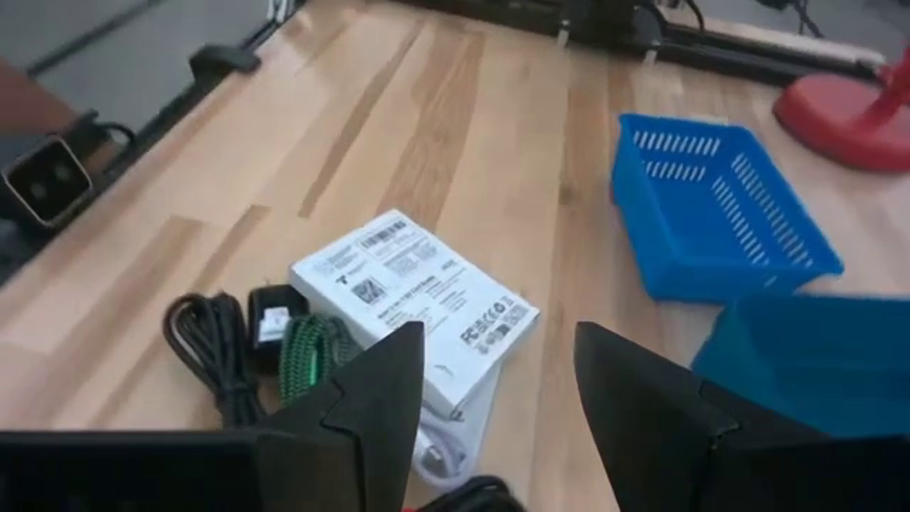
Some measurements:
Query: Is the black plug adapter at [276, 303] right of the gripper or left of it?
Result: My answer: left.
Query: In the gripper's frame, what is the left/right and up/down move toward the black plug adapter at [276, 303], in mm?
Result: It's 108 mm to the left and 54 mm down.
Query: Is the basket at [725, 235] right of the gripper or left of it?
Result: My answer: right.
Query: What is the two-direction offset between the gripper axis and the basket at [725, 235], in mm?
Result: In the tool frame, pointing the fingers straight at the basket at [725, 235] calls for a shift of 206 mm to the right and 57 mm down.
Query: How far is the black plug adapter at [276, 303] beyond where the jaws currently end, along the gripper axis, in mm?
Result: 128 mm along the approach axis.
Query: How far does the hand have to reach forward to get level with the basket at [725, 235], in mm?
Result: 259 mm in the pointing direction.
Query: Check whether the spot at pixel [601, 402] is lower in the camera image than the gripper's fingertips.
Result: Yes.
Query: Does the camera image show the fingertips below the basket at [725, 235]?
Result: Yes.
